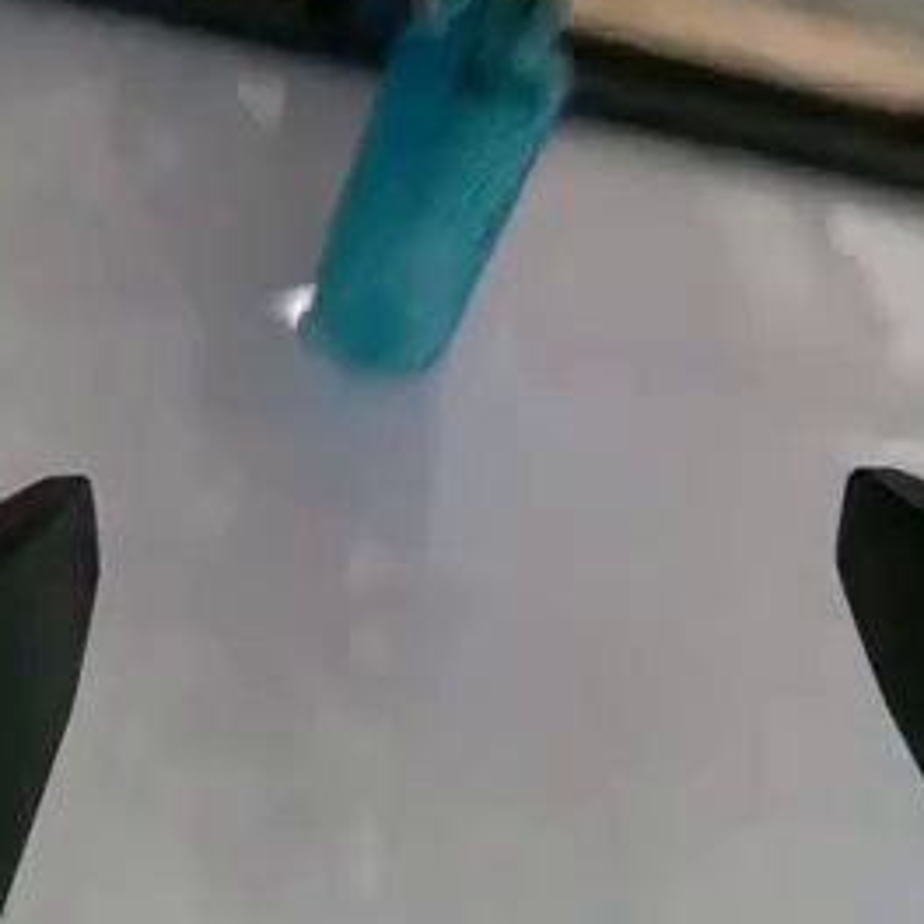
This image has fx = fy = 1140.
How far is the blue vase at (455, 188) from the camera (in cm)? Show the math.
True size ≈ 5.2 cm
Edges: (358, 154), (513, 209)
Apparent size = √((513 - 358)² + (209 - 154)²) = 164 px
Distance from the camera = focal length × true size / apparent size = 1140 × 5.2 / 164 = 36.1 cm
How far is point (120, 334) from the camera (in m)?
0.38
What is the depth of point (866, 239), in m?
0.56
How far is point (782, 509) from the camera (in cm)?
40.5
